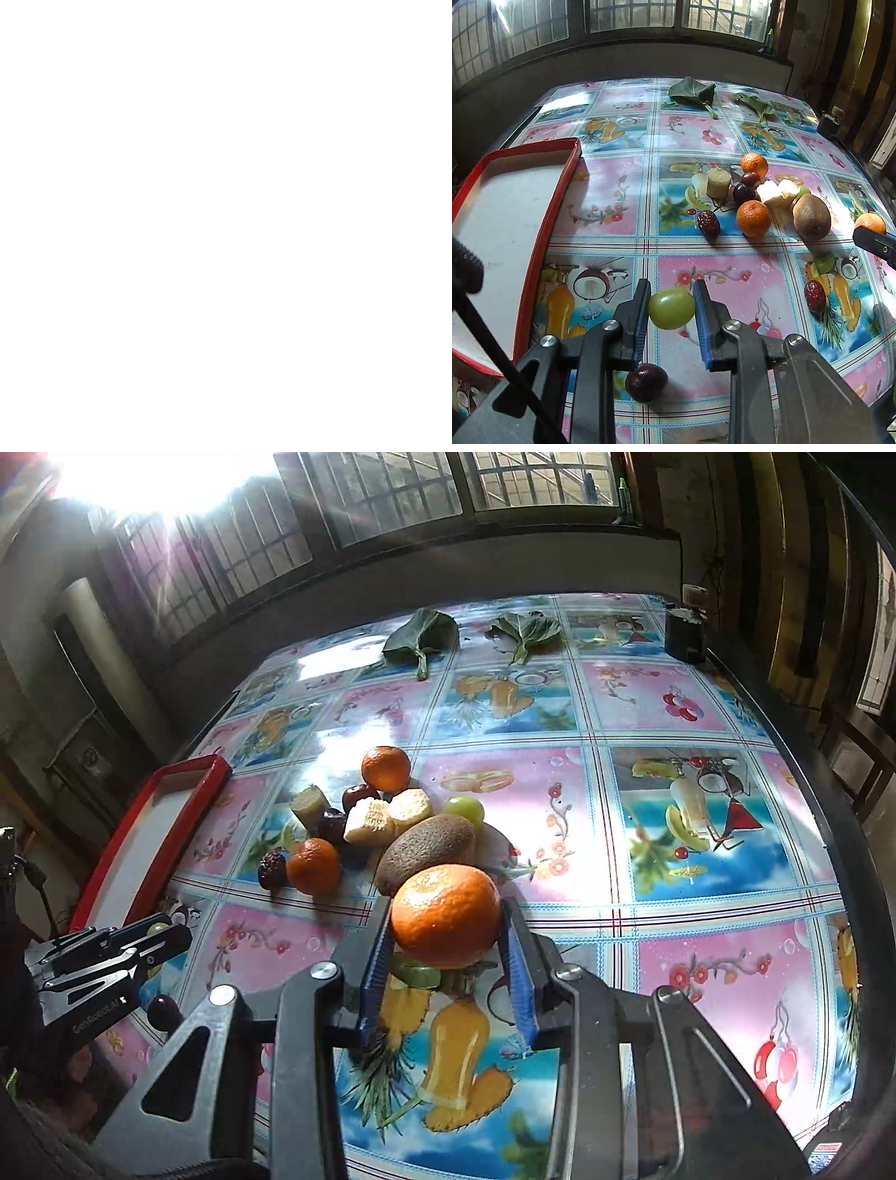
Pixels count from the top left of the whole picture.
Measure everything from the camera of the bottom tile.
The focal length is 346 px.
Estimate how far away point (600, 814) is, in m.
0.20
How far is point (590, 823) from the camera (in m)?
0.20
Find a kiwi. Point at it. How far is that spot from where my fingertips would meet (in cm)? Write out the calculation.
Where the fingertips would meet: at (446, 916), depth: about 12.9 cm
Kiwi: at (427, 851), depth: about 17.1 cm
Ahead = object depth - fingertip depth = 17.1 - 12.9 = 4.2 cm
Right of the fingertips: about -0.9 cm
Down from the fingertips: about -2.2 cm
Distance = sqrt(ahead^2 + right^2 + down^2) = sqrt(4.2^2 + (-0.9)^2 + (-2.2)^2) = 4.8 cm
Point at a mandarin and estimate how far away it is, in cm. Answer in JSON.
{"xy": [446, 915], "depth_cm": 9.9}
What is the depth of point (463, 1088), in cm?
12.5
